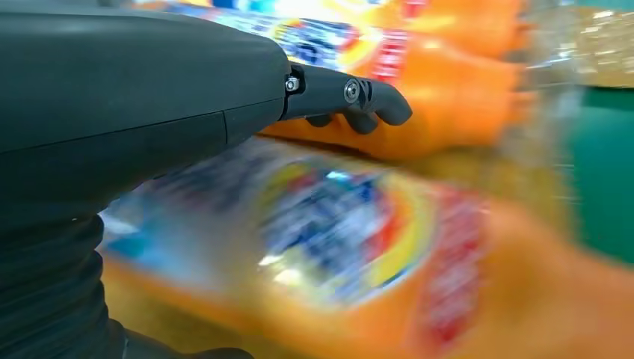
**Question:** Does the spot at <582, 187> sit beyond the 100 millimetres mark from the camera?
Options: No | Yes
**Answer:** Yes

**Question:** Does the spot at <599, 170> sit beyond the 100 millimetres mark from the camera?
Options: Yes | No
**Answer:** Yes

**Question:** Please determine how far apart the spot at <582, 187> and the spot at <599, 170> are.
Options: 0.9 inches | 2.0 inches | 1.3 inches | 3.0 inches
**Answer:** 0.9 inches

